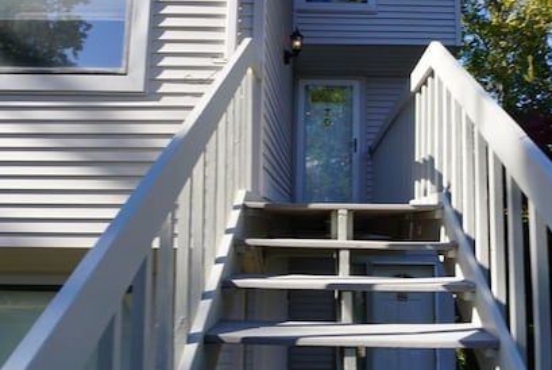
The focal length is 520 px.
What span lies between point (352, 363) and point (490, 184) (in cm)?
87

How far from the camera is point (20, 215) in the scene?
10.5ft

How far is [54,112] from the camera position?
326 cm

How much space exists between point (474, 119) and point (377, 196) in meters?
3.34

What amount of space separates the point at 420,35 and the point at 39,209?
15.4 feet

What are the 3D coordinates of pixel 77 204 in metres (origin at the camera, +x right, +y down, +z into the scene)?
(-1.16, 0.11, 3.20)

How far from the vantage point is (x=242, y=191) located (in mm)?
2853

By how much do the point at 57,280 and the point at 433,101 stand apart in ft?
8.66

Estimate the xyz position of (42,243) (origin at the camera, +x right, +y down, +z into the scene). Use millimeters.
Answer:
(-1345, 339, 3179)

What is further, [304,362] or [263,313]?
[304,362]

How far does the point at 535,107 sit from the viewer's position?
31.9 feet

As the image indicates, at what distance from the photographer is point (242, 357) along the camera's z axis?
3.11 metres

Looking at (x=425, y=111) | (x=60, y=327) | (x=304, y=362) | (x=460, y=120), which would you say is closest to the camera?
(x=60, y=327)

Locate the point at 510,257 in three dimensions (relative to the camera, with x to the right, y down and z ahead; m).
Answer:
(0.78, 0.24, 1.68)

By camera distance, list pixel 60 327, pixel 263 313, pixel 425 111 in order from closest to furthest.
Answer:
pixel 60 327 → pixel 425 111 → pixel 263 313

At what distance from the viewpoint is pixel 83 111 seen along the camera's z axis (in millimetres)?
3265

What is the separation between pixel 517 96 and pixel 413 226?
8.73 meters

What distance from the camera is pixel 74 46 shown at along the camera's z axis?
3.32m

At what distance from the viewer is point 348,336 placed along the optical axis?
1809 mm

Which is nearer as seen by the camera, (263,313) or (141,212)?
(141,212)

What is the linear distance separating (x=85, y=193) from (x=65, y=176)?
0.16 meters

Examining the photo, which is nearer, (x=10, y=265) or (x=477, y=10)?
(x=10, y=265)

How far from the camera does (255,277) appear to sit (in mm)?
2222
